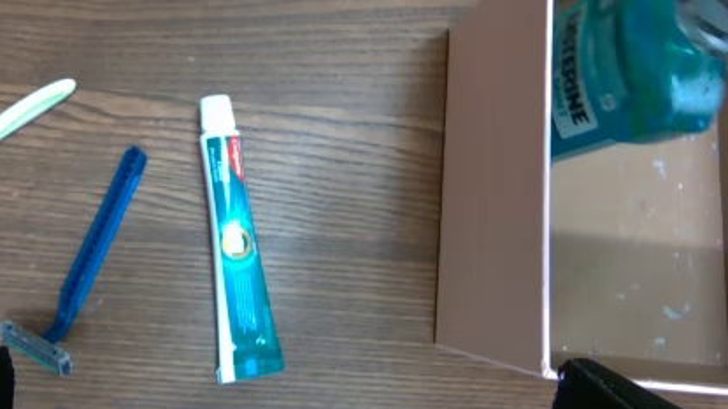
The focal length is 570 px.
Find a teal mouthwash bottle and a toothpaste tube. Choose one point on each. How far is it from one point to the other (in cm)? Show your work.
Teal mouthwash bottle: pixel (674, 14), depth ≈ 19.5 cm
Toothpaste tube: pixel (249, 353), depth ≈ 28.4 cm
Difference in the image plane ≈ 20.9 cm
Depth difference = 28.4 - 19.5 = 8.9 cm
Total distance = sqrt(difference in the image plane^2 + depth difference^2) = sqrt(20.9^2 + 8.9^2) = 22.7 cm
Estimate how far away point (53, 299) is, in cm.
28.4
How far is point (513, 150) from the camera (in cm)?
25.1
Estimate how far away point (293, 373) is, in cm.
29.4
